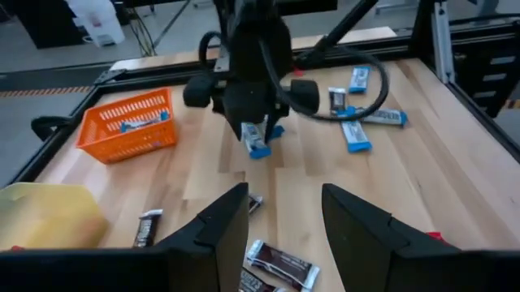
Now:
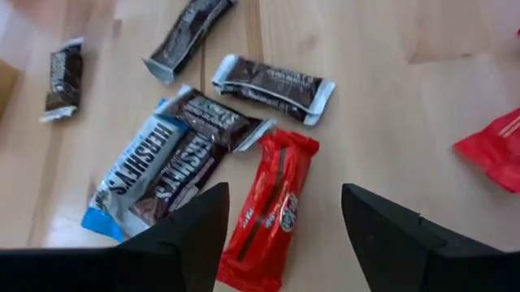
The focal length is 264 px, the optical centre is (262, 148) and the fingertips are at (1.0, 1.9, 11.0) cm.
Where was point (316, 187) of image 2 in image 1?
out of view
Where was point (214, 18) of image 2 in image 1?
[250, 213]
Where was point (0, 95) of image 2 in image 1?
[96, 240]
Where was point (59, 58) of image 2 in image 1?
[146, 223]
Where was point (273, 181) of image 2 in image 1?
out of view
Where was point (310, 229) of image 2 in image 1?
out of view
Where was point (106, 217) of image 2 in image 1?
out of view
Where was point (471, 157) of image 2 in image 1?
out of view
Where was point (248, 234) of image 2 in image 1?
out of view
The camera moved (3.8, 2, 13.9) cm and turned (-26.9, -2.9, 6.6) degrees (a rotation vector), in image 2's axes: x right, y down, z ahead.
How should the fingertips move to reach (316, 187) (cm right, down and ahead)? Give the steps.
Same point in image 1: out of view, so can't triangulate
Estimated depth ~ 14.7 cm
Right of the camera = (x - centre x) * depth / focal length = (316 - 262) * 14.7 / 264 = 3.0 cm
Down from the camera = (y - centre y) * depth / focal length = (187 - 148) * 14.7 / 264 = 2.2 cm
From the fingertips = (right, down, depth) - fingertips = (3.0, 2.2, 14.7) - (1.0, 1.9, 11.0) = (2.0, 0.3, 3.7) cm
Would the fingertips close on that exact spot? no
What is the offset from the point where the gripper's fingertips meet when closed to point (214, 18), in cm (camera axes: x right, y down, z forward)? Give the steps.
Same point in image 1: (250, 213)
Lens distortion: small
With the camera's turn undone = (250, 213) rotated by (26.9, 2.9, -6.6) degrees = (264, 87)
Disparity in y = 87 - 18 = 69 px
Pixels from centre = 87 - 148 = -61 px
Depth = (focal length * move down - pixels from centre * move ahead) / disparity = (264 * 2 - (-61) * 13.9) / 69 = (528 - (-847.9)) / 69 = 1375.9 / 69 = 19.9 cm
Right of the camera ~ -3.6 cm
Down from the camera ~ -9.9 cm
From the fingertips = (right, down, depth) - fingertips = (-3.6, -9.9, 19.9) - (1.0, 1.9, 11.0) = (-4.6, -11.8, 8.9) cm
Would the fingertips close on that exact spot? no
